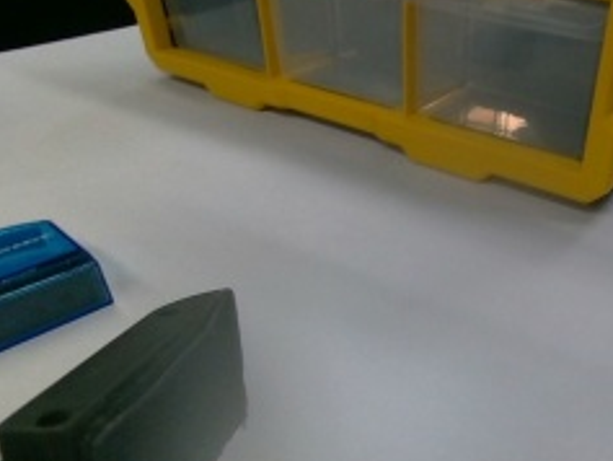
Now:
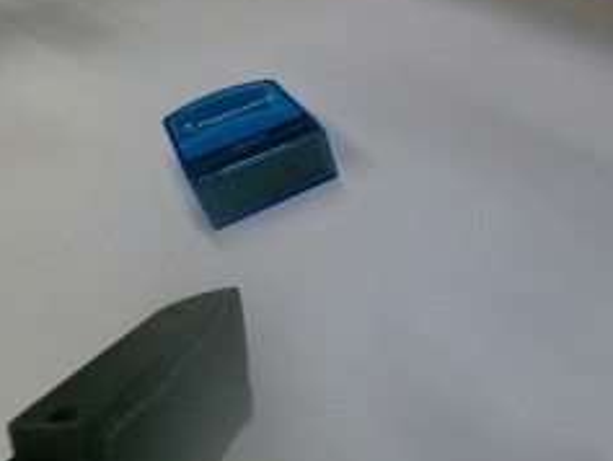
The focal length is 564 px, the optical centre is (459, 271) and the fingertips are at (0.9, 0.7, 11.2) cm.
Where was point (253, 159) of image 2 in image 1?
[19, 291]
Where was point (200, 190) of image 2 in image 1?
out of view
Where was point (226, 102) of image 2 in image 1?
out of view
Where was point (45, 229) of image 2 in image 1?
out of view
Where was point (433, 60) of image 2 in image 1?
[213, 198]
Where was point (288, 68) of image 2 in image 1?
[66, 209]
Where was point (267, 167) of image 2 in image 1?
[35, 298]
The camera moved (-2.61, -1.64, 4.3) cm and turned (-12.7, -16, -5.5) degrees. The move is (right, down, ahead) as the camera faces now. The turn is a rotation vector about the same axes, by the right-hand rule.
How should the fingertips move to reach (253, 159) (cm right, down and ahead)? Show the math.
Same point in image 1: (19, 291)
Lens distortion: small, but the parallax is too slight for a reliable depth
Depth by eye ≈ 19.7 cm
Right of the camera = (x - centre x) * depth / focal length = (253 - 459) * 19.7 / 564 = -7.2 cm
Down from the camera = (y - centre y) * depth / focal length = (159 - 271) * 19.7 / 564 = -3.9 cm
Offset = (right, down, depth) - fingertips = (-7.2, -3.9, 19.7) - (0.9, 0.7, 11.2) = (-8.1, -4.6, 8.5) cm
Between the fingers? no
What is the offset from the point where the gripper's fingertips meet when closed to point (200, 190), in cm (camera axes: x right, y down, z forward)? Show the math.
Same point in image 1: out of view, so can't triangulate
Depth by eye ≈ 19.2 cm
Right of the camera = (x - centre x) * depth / focal length = (200 - 459) * 19.2 / 564 = -8.8 cm
Down from the camera = (y - centre y) * depth / focal length = (190 - 271) * 19.2 / 564 = -2.8 cm
Offset = (right, down, depth) - fingertips = (-8.8, -2.8, 19.2) - (0.9, 0.7, 11.2) = (-9.7, -3.5, 8.0) cm
Between the fingers? no
